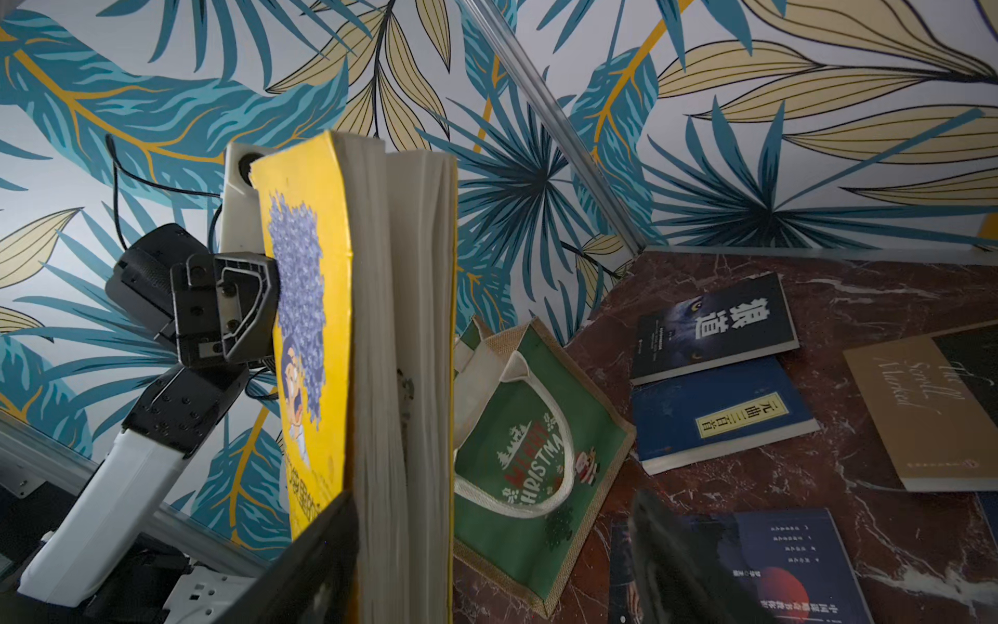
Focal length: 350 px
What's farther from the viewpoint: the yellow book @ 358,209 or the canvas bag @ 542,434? canvas bag
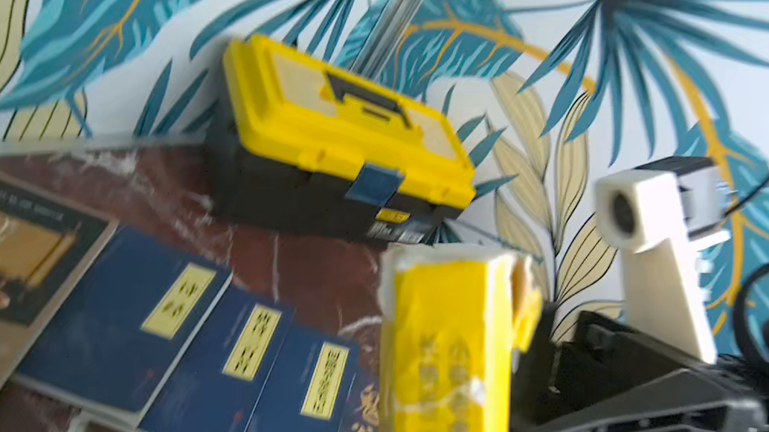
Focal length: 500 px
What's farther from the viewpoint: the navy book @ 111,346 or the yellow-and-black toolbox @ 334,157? yellow-and-black toolbox
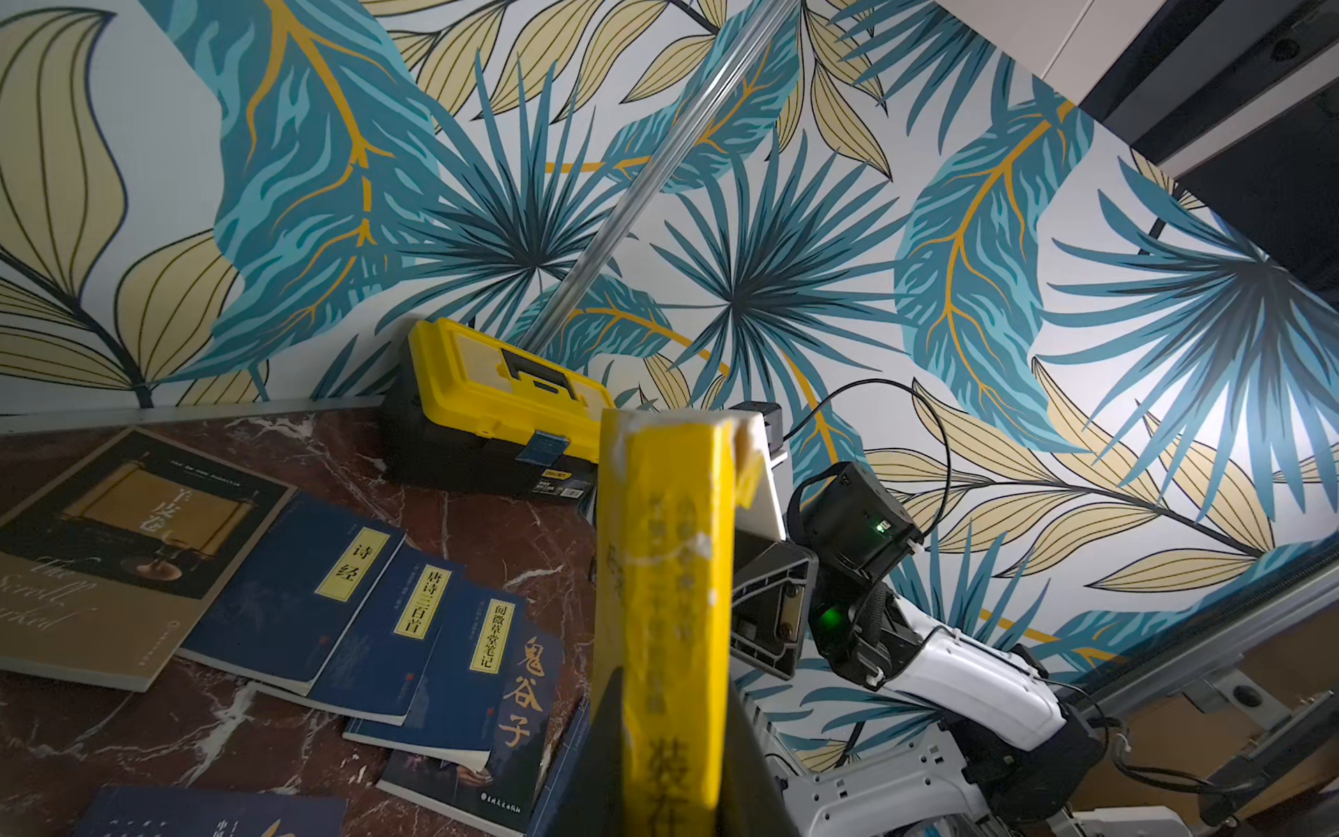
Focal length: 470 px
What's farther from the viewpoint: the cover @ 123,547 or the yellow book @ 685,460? cover
